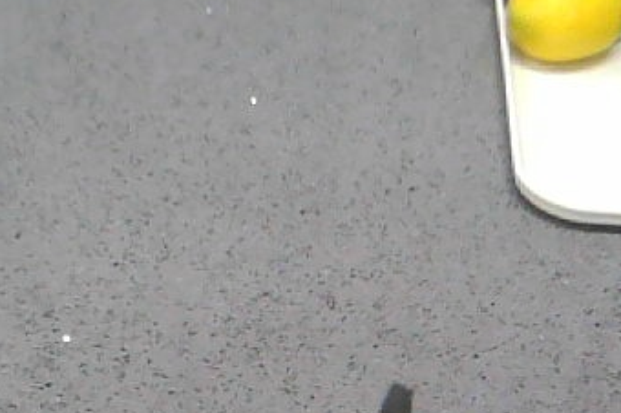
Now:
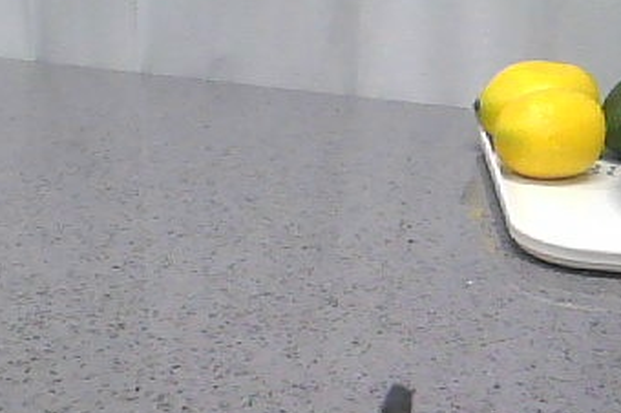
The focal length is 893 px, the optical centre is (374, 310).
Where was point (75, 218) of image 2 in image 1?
[69, 179]
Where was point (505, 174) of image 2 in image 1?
[518, 63]
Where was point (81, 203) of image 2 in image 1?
[72, 152]
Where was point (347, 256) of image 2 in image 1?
[346, 221]
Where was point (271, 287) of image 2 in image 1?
[269, 282]
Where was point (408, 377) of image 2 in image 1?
hidden
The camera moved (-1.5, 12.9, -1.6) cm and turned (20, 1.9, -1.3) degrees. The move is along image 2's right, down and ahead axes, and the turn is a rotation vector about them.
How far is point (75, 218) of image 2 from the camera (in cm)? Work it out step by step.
In image 1: (69, 179)
Lens distortion: small
Corrected for the turn = (69, 179) rotated by (-20, -1.9, 1.3) degrees = (32, 487)
Shift in y = 487 - 218 = 269 px
Pixels from centre = 487 - 310 = 177 px
Depth = (focal length × move down - pixels from centre × move ahead) / shift = (893 × 12.9 - 177 × (-1.6)) / 269 = (11519.7 - (-283.2)) / 269 = 11802.9 / 269 = 43.9 cm
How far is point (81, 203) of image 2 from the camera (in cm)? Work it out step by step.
In image 1: (72, 152)
Lens distortion: small
Corrected for the turn = (72, 152) rotated by (-20, -1.9, 1.3) degrees = (39, 460)
Shift in y = 460 - 203 = 257 px
Pixels from centre = 460 - 310 = 150 px
Depth = (focal length × move down - pixels from centre × move ahead) / shift = (893 × 12.9 - 150 × (-1.6)) / 257 = (11519.7 - (-240)) / 257 = 11759.7 / 257 = 45.8 cm
